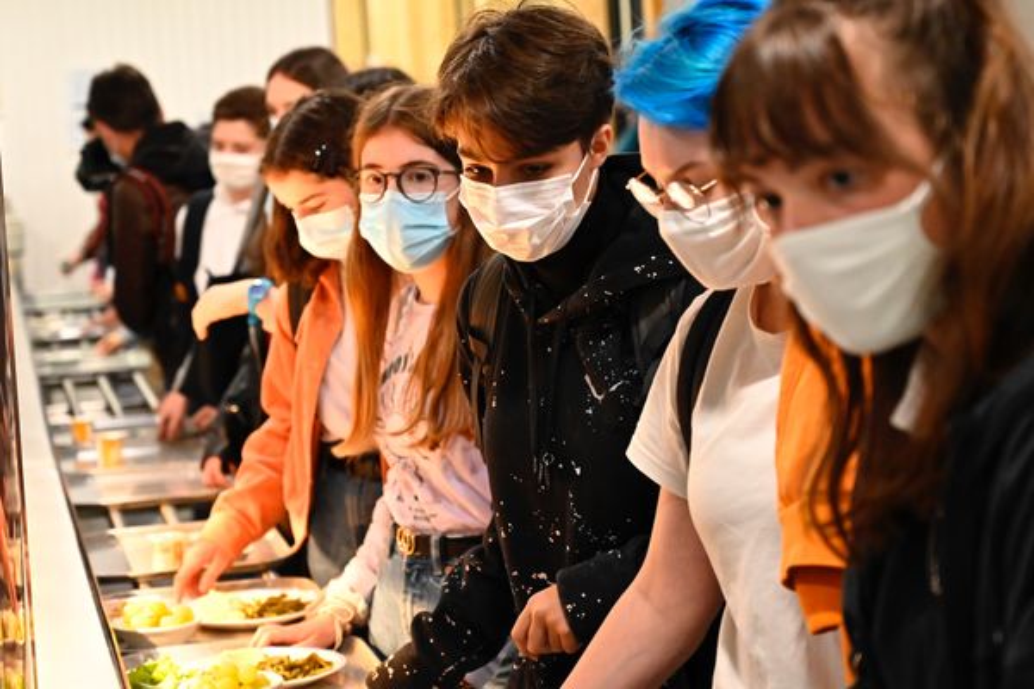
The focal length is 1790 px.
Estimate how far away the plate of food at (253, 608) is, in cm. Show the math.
Opposite edges: (189, 605), (317, 598)
True size ≈ 24.7 cm
Size in pixels = √((317 − 189)² + (605 − 598)²) = 128 px
Depth = focal length × true size / size in pixels = 1790 × 24.7 / 128 = 345.4 cm
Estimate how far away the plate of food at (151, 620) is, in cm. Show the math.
Opposite edges: (110, 625), (194, 613)
True size ≈ 15.5 cm
Size in pixels = √((194 − 110)² + (625 − 613)²) = 85 px
Depth = focal length × true size / size in pixels = 1790 × 15.5 / 85 = 326.4 cm
